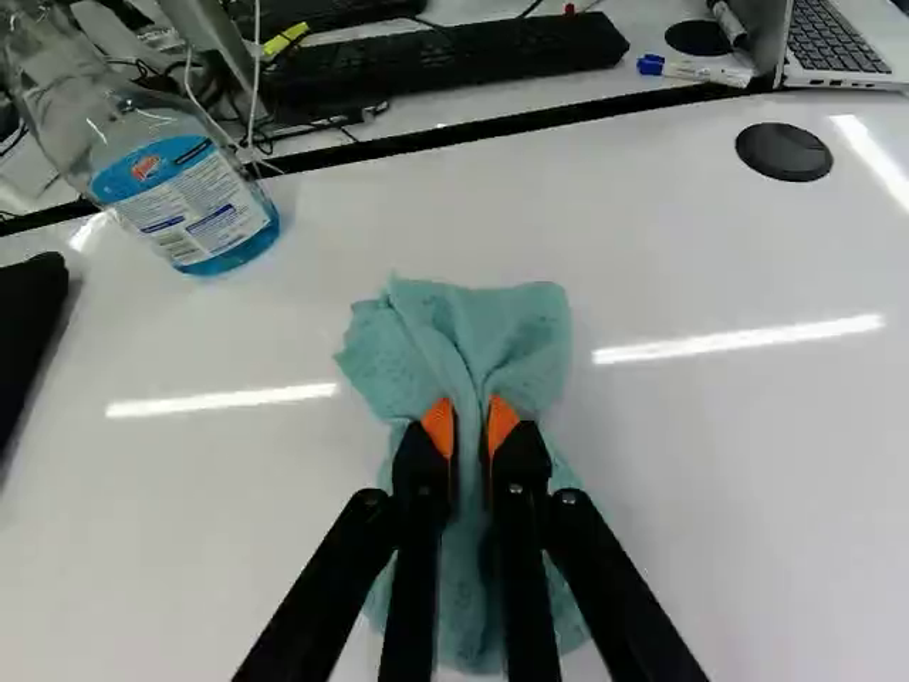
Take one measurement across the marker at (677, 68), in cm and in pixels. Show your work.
Actual size ≈ 12.0 cm
Edges: (638, 63), (750, 78)
Apparent size = √((750 - 638)² + (78 - 63)²) = 113 px
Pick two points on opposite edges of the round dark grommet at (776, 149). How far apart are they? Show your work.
Actual size ≈ 8.8 cm
Edges: (738, 137), (830, 167)
Apparent size = √((830 - 738)² + (167 - 137)²) = 97 px
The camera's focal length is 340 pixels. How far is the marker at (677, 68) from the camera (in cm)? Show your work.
Distance = focal length · actual size / apparent size = 340 · 12.0 / 113 = 36.1 cm
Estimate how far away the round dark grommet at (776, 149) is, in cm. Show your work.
Distance = focal length · actual size / apparent size = 340 · 8.8 / 97 = 30.8 cm
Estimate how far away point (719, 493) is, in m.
0.216
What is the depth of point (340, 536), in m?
0.110
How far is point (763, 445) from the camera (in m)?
0.225
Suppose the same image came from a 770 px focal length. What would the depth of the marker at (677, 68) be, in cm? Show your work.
Distance = focal length · actual size / apparent size = 770 · 12.0 / 113 = 81.8 cm
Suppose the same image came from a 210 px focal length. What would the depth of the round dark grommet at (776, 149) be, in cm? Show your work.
Distance = focal length · actual size / apparent size = 210 · 8.8 / 97 = 19.1 cm
